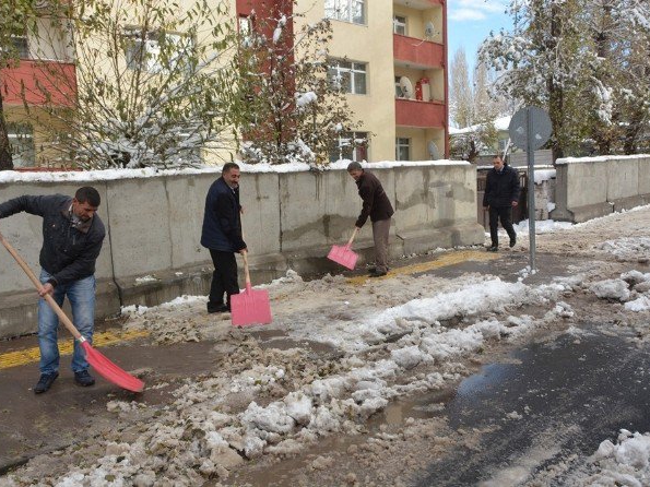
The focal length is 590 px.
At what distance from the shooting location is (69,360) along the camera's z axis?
5.22 metres

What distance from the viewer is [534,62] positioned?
1771cm

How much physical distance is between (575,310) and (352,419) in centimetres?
377

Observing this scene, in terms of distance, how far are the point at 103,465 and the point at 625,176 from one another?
18.2m

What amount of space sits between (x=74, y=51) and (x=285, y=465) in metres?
6.26

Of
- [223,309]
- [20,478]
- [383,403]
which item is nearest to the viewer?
[20,478]

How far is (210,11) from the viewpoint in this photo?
7.59 metres

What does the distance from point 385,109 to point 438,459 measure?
72.3ft

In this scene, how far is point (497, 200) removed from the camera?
1088 centimetres

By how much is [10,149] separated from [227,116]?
2.75 m

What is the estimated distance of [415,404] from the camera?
13.7ft

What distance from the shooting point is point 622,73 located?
1977 centimetres

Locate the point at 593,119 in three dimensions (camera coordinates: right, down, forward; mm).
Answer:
(8536, -3939, 18748)

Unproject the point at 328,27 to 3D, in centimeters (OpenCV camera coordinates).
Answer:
(6, -410, 1114)

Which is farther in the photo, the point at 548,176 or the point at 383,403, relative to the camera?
the point at 548,176

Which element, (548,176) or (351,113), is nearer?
(351,113)

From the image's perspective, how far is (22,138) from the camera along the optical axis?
779cm

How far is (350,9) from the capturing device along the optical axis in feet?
76.0

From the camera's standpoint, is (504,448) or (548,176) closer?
(504,448)

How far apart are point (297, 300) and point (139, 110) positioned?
131 inches

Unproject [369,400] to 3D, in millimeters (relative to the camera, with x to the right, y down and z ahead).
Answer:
(314, 1099, 4111)

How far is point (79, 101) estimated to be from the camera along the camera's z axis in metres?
7.44

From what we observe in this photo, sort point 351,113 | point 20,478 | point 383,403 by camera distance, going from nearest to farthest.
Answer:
point 20,478 < point 383,403 < point 351,113
